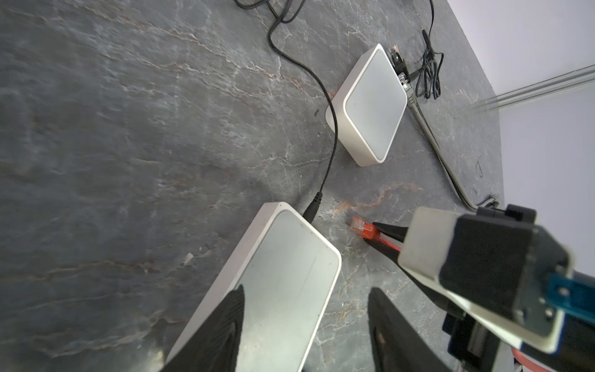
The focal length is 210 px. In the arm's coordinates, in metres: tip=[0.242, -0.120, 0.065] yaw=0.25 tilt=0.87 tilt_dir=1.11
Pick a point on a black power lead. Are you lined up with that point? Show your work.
Black power lead: at (310, 211)
Spot straight below the gripper: (265, 286)
Offset right in the picture ≈ 0.039 m
Offset up in the picture ≈ 0.041 m
Picture right, in the arm's axes = (cos(yaw), sin(yaw)) = (cos(0.25), sin(0.25)) = (0.969, 0.247)
Picture up, in the arm's axes = (-sin(yaw), cos(yaw)) = (-0.247, 0.969)
Move = offset right × picture right + offset up × picture up = 0.039 × (0.969, 0.247) + 0.041 × (-0.247, 0.969) = (0.028, 0.049) m
Target = tip + move = (0.242, -0.120) + (0.028, 0.049) = (0.270, -0.071) m
Length of the move = √(0.028² + 0.049²) = 0.056 m
Lined up (within 0.02 m)? 0.056 ≥ 0.02, so no
